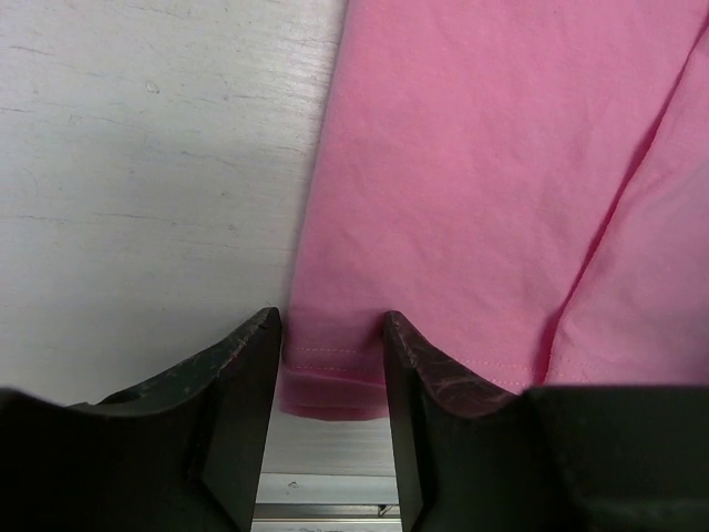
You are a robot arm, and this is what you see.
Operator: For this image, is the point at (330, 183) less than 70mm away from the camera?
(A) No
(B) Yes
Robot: A
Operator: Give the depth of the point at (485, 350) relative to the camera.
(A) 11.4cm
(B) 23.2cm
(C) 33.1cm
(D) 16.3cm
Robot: D
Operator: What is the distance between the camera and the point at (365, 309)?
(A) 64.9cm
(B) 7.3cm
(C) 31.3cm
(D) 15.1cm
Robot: D
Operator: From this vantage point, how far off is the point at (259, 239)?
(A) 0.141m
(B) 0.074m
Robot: A
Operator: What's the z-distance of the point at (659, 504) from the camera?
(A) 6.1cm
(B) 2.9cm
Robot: B
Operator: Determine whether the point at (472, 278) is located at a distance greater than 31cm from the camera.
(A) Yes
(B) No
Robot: B
